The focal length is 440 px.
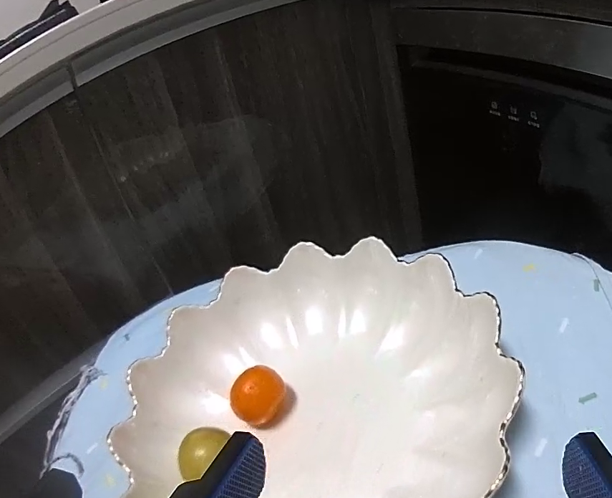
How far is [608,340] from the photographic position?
0.902 feet

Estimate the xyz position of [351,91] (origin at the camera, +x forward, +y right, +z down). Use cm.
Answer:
(60.9, 5.6, -22.8)

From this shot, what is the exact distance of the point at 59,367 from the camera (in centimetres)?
55.1

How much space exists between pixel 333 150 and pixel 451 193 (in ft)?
0.597

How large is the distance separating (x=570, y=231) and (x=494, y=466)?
34.7cm

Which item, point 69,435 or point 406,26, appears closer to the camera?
point 69,435

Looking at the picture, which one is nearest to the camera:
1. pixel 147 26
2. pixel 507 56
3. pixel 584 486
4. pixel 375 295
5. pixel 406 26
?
pixel 584 486

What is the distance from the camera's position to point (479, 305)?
0.276 meters

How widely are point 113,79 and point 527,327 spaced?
1.653 feet

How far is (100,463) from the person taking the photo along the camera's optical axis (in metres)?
0.338

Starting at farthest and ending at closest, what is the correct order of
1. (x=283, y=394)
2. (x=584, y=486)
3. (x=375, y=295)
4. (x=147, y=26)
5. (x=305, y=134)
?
(x=305, y=134), (x=147, y=26), (x=375, y=295), (x=283, y=394), (x=584, y=486)

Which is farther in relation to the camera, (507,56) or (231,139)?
(231,139)

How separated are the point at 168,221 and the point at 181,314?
9.07 inches

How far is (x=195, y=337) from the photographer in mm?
365

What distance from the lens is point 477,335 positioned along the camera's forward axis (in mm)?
273

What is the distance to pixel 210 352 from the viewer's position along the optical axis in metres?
0.366

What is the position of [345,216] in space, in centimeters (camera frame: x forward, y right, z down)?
(69.5, 6.1, -5.1)

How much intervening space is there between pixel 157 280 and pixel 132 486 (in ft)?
1.201

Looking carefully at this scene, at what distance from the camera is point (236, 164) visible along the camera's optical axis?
1.893 ft

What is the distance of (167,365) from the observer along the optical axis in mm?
344

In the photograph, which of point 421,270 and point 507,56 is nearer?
point 421,270

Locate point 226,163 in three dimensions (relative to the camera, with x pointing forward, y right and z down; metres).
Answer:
(0.569, -0.107, -0.113)

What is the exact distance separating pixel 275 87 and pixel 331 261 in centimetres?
29.5
